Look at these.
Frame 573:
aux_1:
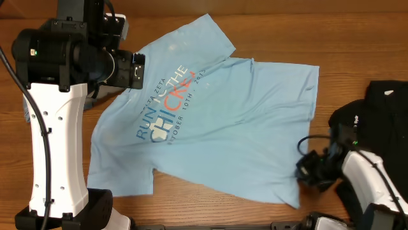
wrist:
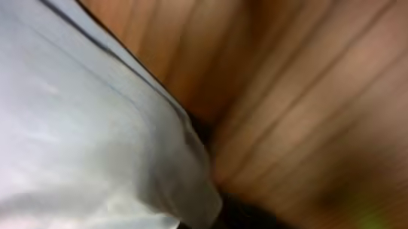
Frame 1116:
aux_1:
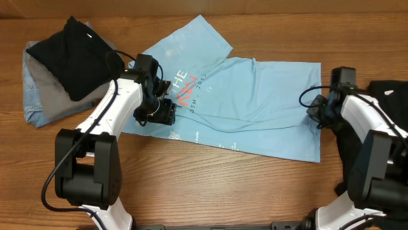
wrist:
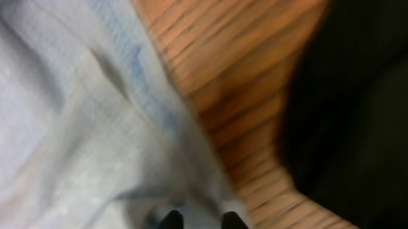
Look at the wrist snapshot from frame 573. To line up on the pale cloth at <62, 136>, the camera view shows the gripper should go up.
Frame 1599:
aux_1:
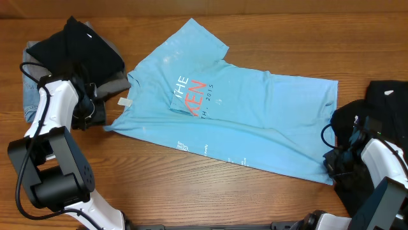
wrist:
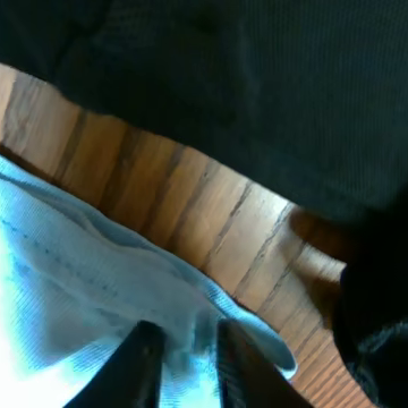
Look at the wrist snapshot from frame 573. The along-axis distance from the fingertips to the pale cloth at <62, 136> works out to 2.8 cm.
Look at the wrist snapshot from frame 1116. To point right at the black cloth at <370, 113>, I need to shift 6.2 cm right and 4.1 cm up.
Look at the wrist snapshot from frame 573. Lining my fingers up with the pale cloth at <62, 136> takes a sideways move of 6.3 cm left.
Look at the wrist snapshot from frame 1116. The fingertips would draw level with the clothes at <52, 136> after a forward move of 2.8 cm.
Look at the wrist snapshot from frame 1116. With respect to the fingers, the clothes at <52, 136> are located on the left.
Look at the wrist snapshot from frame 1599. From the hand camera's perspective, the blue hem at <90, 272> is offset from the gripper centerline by 2.0 cm up.
